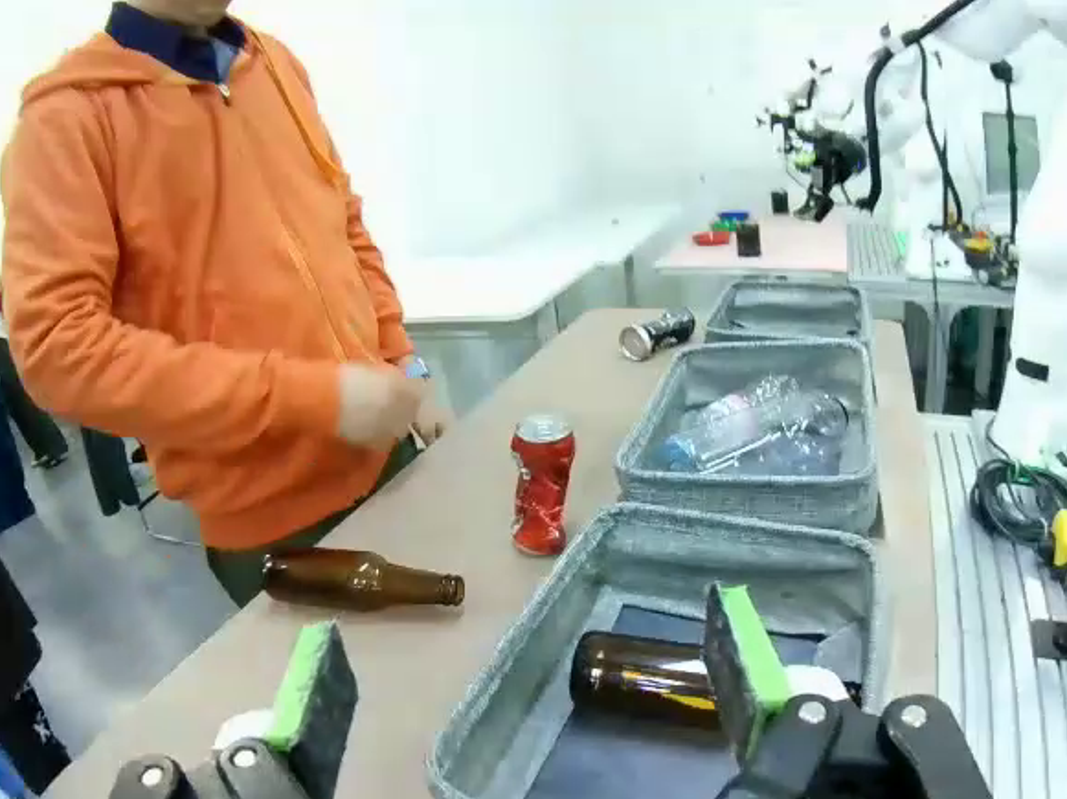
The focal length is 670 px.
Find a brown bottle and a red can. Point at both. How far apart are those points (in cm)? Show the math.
Brown bottle: pixel (353, 579), depth ≈ 56.1 cm
Red can: pixel (544, 438), depth ≈ 56.0 cm
Difference across the image ≈ 20.4 cm
Depth difference = 56.1 - 56.0 = 0.1 cm
Distance = √(difference across the image² + depth difference²) = √(20.4² + 0.1²) = 20.4 cm
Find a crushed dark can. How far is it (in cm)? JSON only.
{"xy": [643, 340], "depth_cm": 97.7}
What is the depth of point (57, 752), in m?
1.054
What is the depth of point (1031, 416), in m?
0.718
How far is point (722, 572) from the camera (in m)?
0.487
